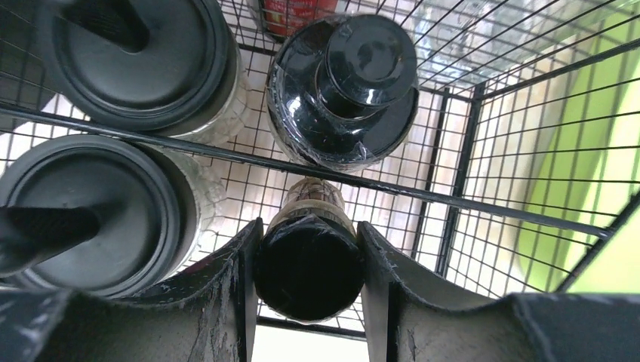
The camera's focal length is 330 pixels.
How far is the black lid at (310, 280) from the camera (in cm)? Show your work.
Real size ≈ 3.5 cm
Edges: (299, 216), (317, 320)
Size in the image = sqrt((317 - 299)^2 + (320 - 216)^2) = 106 px
Distance from the camera = focal length * real size / size in the image = 330 * 3.5 / 106 = 10.9 cm
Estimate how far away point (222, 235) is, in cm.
25.7
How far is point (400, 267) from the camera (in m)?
0.093
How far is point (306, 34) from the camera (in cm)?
11.7
